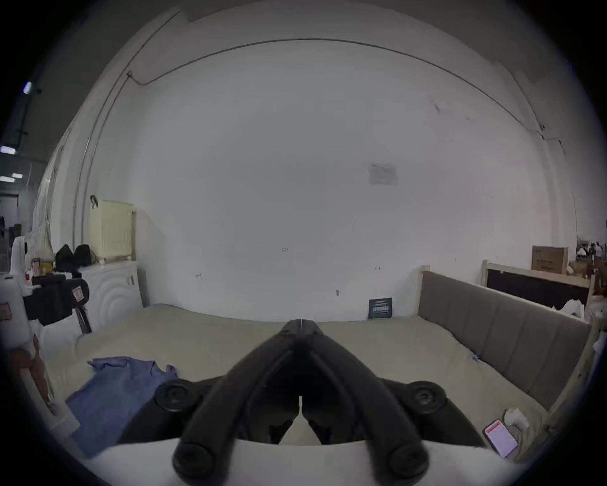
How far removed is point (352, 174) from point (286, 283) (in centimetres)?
82.8

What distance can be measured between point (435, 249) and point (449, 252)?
0.157m

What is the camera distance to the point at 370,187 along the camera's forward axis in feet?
3.607

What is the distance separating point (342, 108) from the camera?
1.077 meters

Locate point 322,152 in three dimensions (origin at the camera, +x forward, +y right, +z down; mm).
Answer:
(1099, 128, -608)

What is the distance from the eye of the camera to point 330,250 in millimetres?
1119

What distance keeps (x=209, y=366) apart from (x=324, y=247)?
0.901 m

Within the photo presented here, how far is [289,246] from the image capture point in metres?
1.126

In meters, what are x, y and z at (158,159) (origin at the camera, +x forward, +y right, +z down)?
(1.132, -1.287, -0.738)

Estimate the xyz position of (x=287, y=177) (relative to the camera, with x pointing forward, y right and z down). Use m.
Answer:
(1.114, -0.107, -0.426)

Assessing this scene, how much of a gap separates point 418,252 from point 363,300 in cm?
51.0

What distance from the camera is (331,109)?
3.546 feet

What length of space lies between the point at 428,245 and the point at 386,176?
0.577 metres

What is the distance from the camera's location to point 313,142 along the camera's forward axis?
1099 mm

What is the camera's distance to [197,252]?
1143 mm

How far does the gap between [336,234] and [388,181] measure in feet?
1.716

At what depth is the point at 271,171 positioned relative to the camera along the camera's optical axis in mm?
1115

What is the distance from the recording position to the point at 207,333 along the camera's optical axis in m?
0.833
